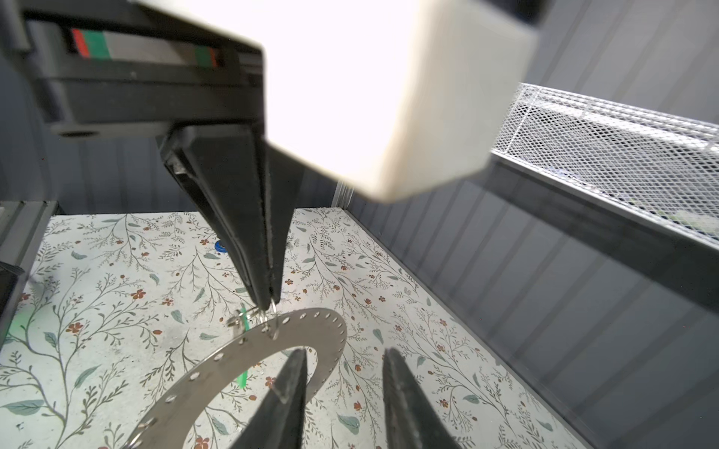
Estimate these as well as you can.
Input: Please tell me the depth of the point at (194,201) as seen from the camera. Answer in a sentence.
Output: The depth is 11.9 cm.
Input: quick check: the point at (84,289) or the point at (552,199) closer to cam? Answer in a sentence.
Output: I'd say the point at (84,289).
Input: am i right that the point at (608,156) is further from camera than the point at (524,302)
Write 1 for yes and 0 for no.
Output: 0
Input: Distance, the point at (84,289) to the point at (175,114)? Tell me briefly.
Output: Around 49.6 cm.
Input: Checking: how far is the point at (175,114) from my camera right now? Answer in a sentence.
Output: I'd say 7.0 cm.
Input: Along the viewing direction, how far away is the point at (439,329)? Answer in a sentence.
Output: The depth is 55.1 cm.
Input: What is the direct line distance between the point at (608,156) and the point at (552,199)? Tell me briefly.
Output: Approximately 13.4 cm.
